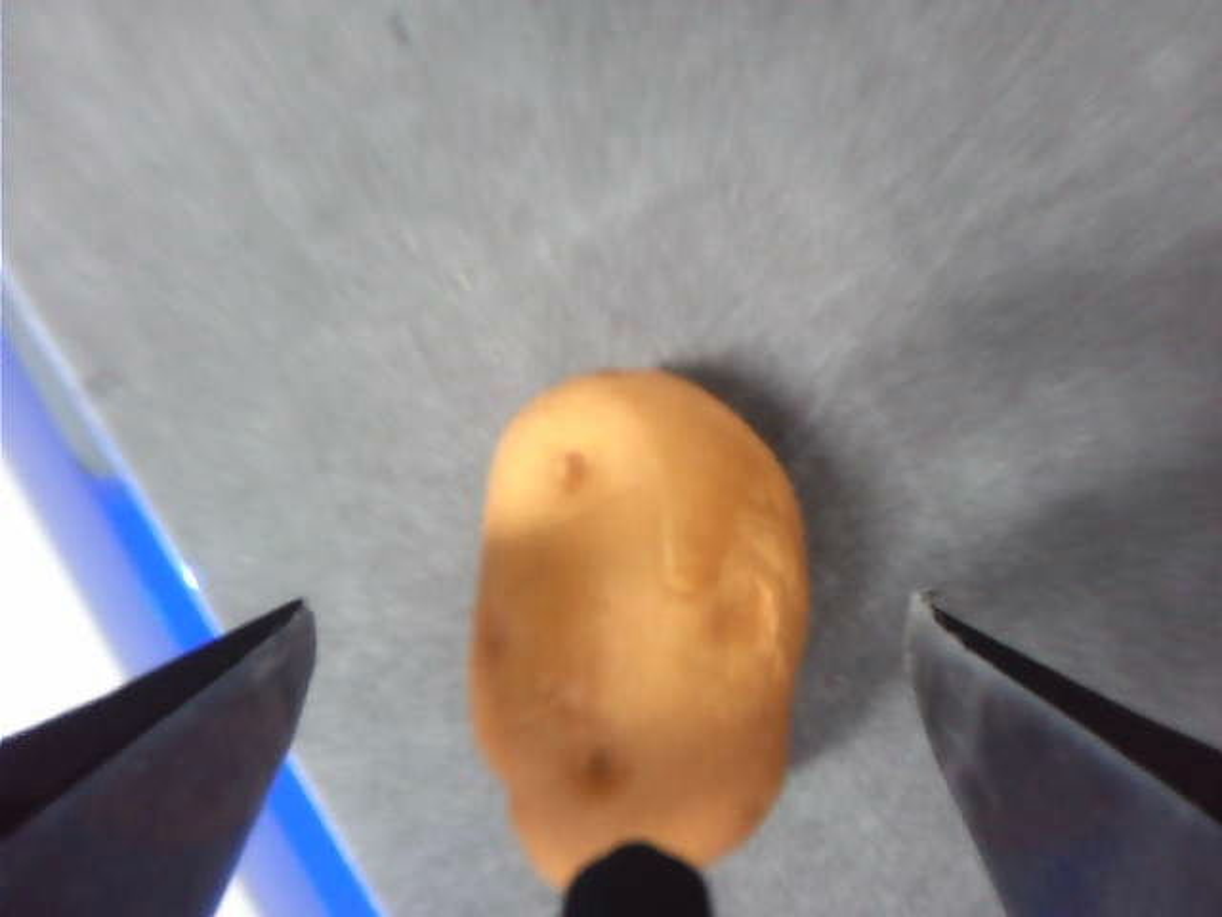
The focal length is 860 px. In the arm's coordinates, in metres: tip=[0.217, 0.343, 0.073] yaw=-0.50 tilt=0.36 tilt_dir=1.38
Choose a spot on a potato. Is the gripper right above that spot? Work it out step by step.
Potato: pixel (642, 610)
Where the gripper would land: (630, 612)
Offset right in the picture ≈ 0.002 m
Offset up in the picture ≈ 0.000 m
Picture right, in the arm's axes = (cos(yaw), sin(yaw)) = (cos(-0.50), sin(-0.50)) = (0.878, -0.479)
Picture up, in the arm's axes = (-sin(yaw), cos(yaw)) = (0.479, 0.878)
Move = offset right * picture right + offset up * picture up = 0.002 * (0.878, -0.479) + 0.000 * (0.479, 0.878) = (0.002, -0.001) m
New position = tip + move = (0.217, 0.343) + (0.002, -0.001) = (0.219, 0.342) m
Distance to move = sqrt(0.002^2 + (-0.001)^2) = 0.002 m
Lined up (within 0.02 m)? 0.002 < 0.02, so yes
